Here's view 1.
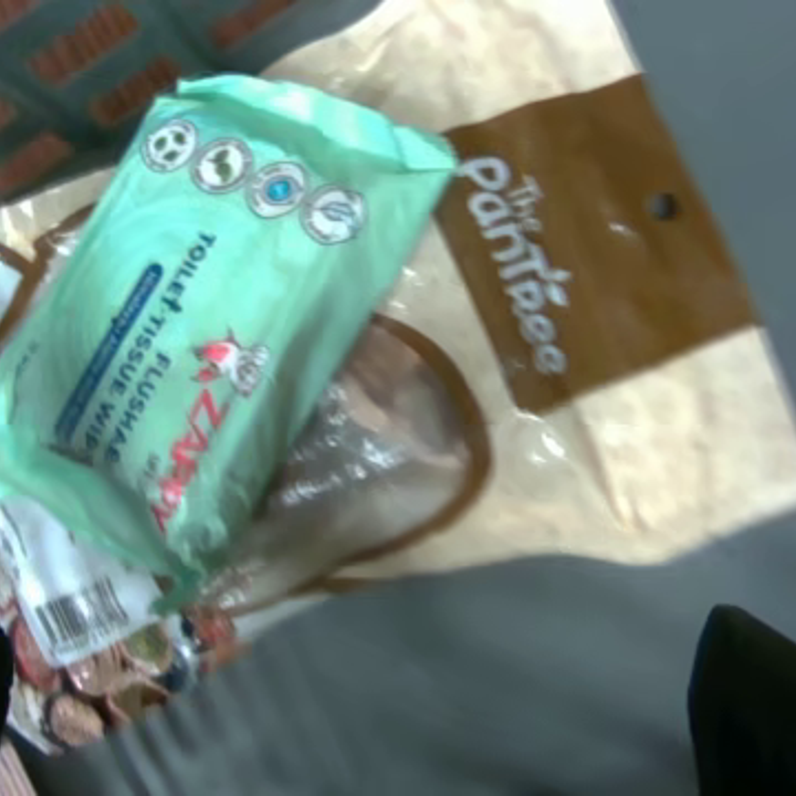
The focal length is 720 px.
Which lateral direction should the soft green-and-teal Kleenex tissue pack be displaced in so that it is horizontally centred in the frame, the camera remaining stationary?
right

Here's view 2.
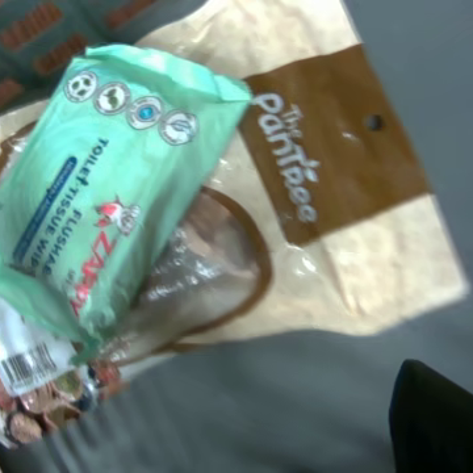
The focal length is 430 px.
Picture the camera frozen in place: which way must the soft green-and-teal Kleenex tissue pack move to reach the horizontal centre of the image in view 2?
right

